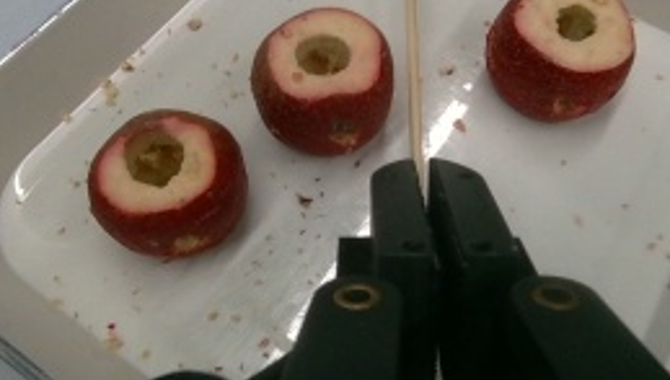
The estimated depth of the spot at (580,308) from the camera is 6.4 cm.
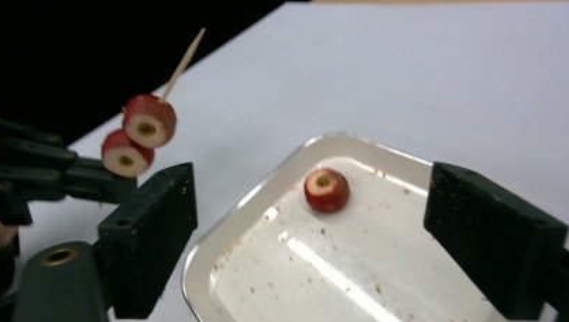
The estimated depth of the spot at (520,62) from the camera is 24.0 cm.
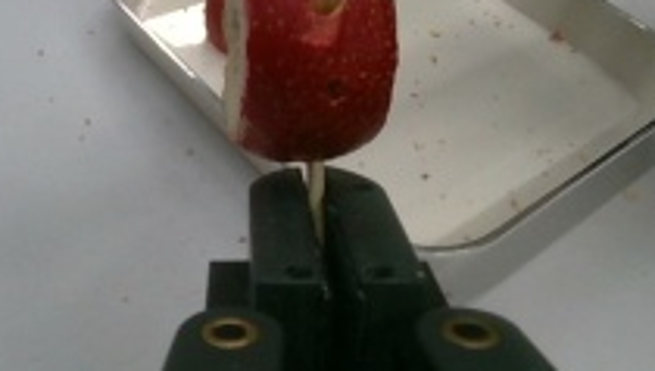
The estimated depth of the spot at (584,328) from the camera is 17.6 cm.
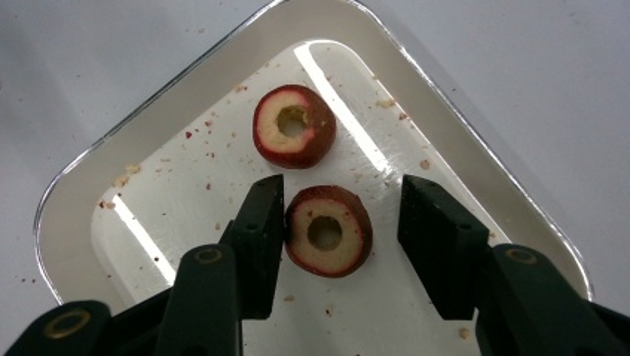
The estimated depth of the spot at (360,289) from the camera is 11.8 cm.
